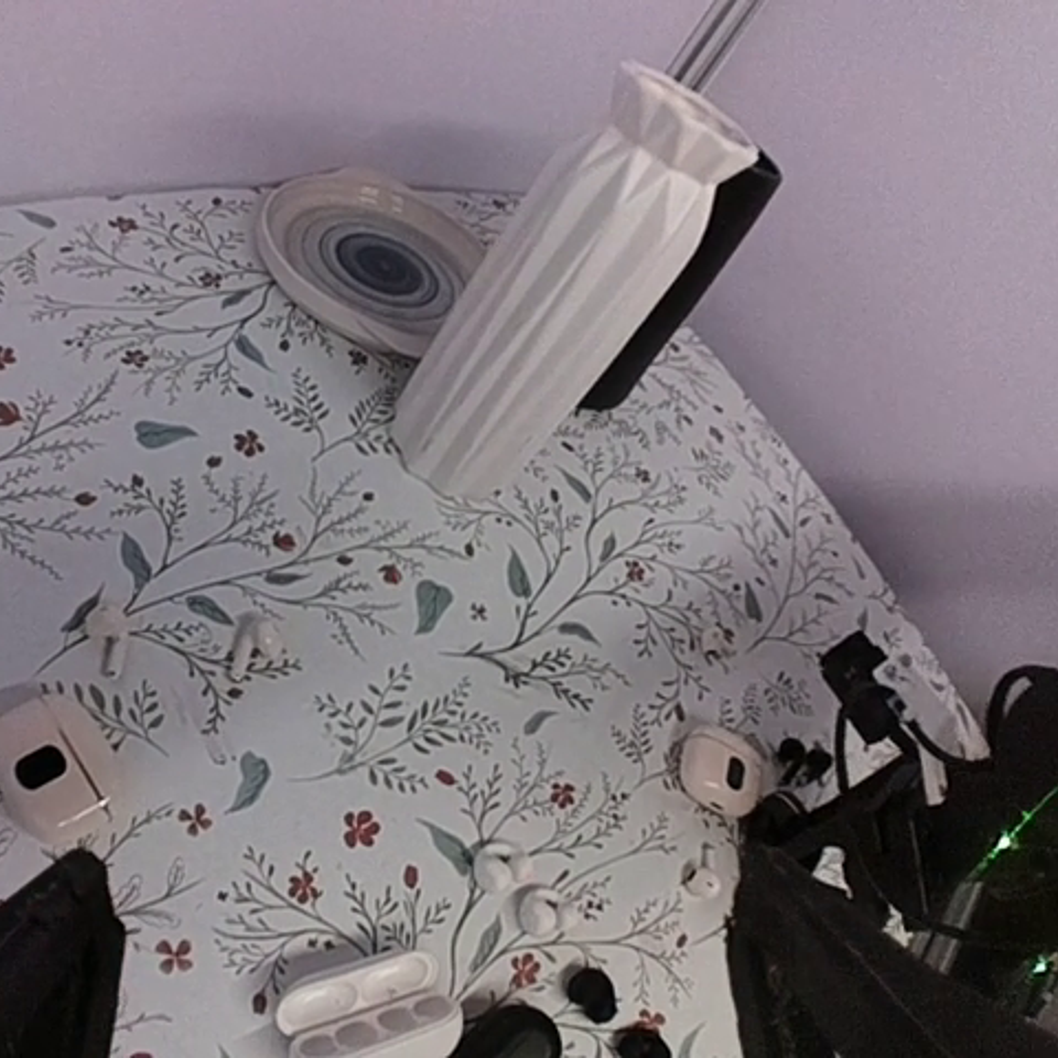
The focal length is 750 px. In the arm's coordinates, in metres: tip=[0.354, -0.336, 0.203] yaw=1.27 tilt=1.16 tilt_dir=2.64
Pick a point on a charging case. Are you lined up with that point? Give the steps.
Charging case: at (375, 1008)
Spot straight below the gripper: (196, 966)
Error right in the picture ≈ 0.066 m
Error up in the picture ≈ -0.011 m
Picture right, in the arm's axes = (cos(yaw), sin(yaw)) = (cos(1.27), sin(1.27)) = (0.296, 0.955)
Picture up, in the arm's axes = (-sin(yaw), cos(yaw)) = (-0.955, 0.296)
Move = error right · picture right + error up · picture up = 0.066 · (0.296, 0.955) + (-0.011) · (-0.955, 0.296) = (0.030, 0.060) m
New position = tip + move = (0.354, -0.336) + (0.030, 0.060) = (0.384, -0.276) m
Length of the move = √(0.030² + 0.060²) = 0.067 m
Lined up (within 0.02 m)? 0.067 ≥ 0.02, so no
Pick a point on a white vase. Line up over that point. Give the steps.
White vase: at (607, 230)
Spot straight below the gripper: (196, 966)
Error right in the picture ≈ 0.087 m
Error up in the picture ≈ 0.254 m
Picture right, in the arm's axes = (cos(yaw), sin(yaw)) = (cos(1.27), sin(1.27)) = (0.296, 0.955)
Picture up, in the arm's axes = (-sin(yaw), cos(yaw)) = (-0.955, 0.296)
Move = error right · picture right + error up · picture up = 0.087 · (0.296, 0.955) + 0.254 · (-0.955, 0.296) = (-0.217, 0.158) m
New position = tip + move = (0.354, -0.336) + (-0.217, 0.158) = (0.137, -0.178) m
Length of the move = √((-0.217)² + 0.158²) = 0.268 m
Lined up before moving (within 0.02 m)? 0.268 ≥ 0.02, so no
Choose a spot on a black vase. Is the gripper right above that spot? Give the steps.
Black vase: at (743, 197)
Spot straight below the gripper: (196, 966)
Error right in the picture ≈ 0.204 m
Error up in the picture ≈ 0.373 m
Picture right, in the arm's axes = (cos(yaw), sin(yaw)) = (cos(1.27), sin(1.27)) = (0.296, 0.955)
Picture up, in the arm's axes = (-sin(yaw), cos(yaw)) = (-0.955, 0.296)
Move = error right · picture right + error up · picture up = 0.204 · (0.296, 0.955) + 0.373 · (-0.955, 0.296) = (-0.296, 0.305) m
New position = tip + move = (0.354, -0.336) + (-0.296, 0.305) = (0.058, -0.031) m
Length of the move = √((-0.296)² + 0.305²) = 0.425 m
Lined up (within 0.02 m)? 0.425 ≥ 0.02, so no
